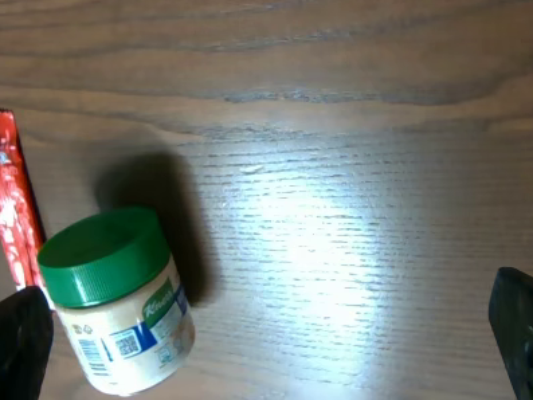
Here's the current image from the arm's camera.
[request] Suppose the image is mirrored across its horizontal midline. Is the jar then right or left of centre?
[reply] left
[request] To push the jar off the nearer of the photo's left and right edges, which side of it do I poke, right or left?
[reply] right
